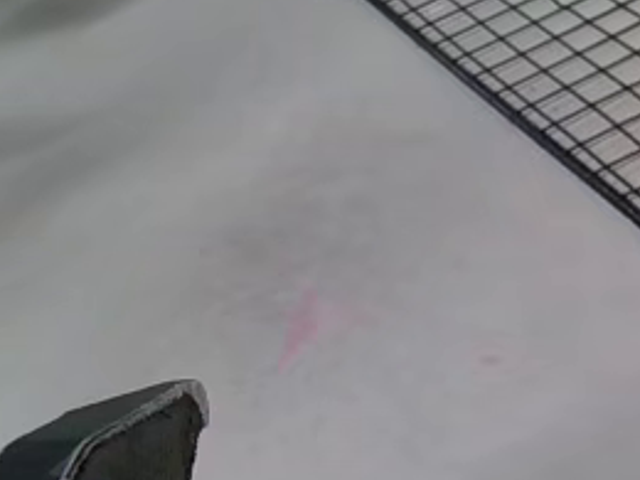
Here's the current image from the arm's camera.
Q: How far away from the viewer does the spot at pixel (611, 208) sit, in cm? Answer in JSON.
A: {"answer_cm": 24.2}
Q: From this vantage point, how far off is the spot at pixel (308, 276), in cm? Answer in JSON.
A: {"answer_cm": 25.8}
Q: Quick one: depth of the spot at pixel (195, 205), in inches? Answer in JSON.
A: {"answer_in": 11.7}
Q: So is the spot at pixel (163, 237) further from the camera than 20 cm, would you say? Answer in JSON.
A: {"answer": true}
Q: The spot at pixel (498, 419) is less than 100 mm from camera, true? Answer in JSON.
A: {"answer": false}
